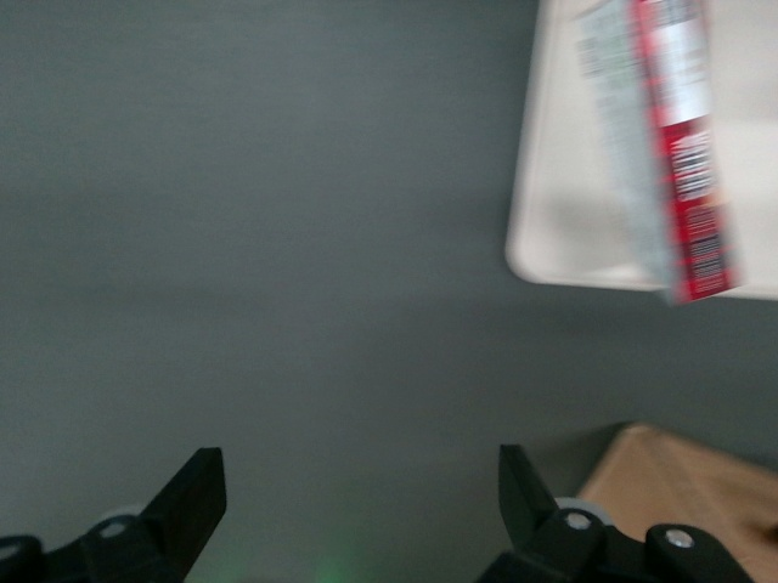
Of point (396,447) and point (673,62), point (396,447) is lower.
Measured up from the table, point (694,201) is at 3.9 inches.
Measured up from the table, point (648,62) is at 3.8 inches.
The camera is 16.7 inches above the table.
